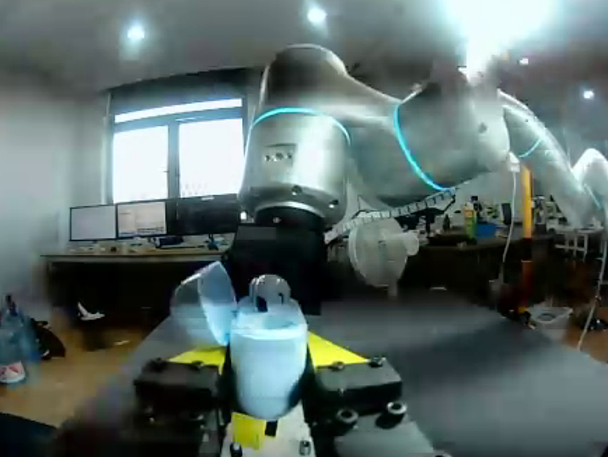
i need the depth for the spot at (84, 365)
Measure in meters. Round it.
1.4m
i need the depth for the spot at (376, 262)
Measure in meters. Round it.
1.2m
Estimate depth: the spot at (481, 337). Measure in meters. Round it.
0.4m
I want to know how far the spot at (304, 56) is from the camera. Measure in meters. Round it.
0.3m
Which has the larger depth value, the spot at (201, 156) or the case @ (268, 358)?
the spot at (201, 156)
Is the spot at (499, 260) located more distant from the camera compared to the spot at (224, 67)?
nope
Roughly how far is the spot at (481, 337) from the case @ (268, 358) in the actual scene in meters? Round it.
0.5m
